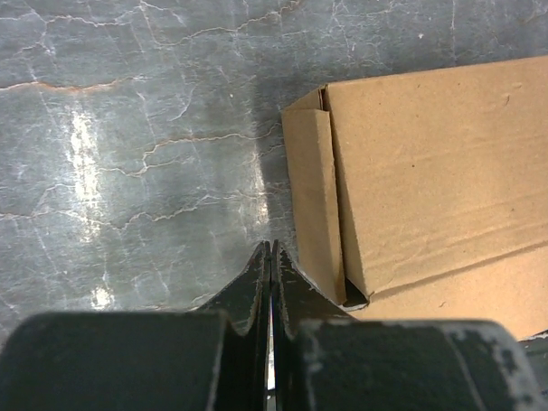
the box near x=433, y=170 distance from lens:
0.15 m
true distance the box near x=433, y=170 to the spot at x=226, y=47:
0.11 m
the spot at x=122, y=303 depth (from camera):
0.19 m
